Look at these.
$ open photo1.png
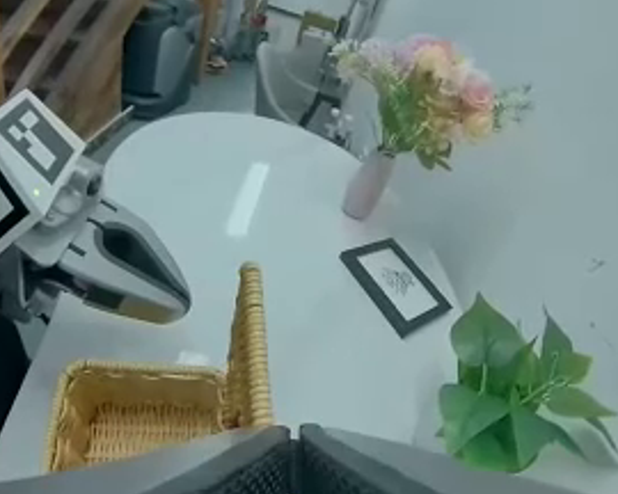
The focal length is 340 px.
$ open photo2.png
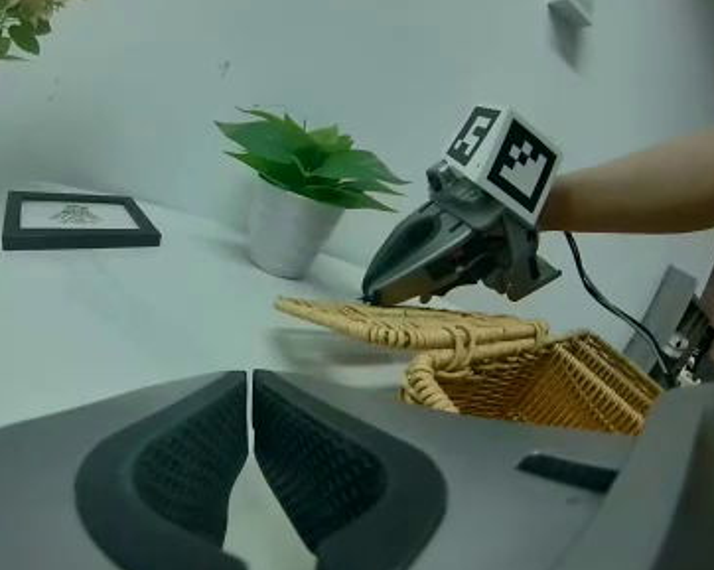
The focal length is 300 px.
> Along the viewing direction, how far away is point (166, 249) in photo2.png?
0.276 m
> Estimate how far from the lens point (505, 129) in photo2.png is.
0.210 m
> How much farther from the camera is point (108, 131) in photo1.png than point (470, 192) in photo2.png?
1.598 m
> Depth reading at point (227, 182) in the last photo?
0.377 m
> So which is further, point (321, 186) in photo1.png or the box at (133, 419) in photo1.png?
point (321, 186) in photo1.png
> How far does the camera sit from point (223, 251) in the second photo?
0.336 m
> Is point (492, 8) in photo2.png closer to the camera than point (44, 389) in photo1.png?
no
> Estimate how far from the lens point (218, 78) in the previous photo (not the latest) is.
3.178 m
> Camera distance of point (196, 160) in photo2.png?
0.346 m
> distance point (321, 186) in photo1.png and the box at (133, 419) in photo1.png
0.514 m
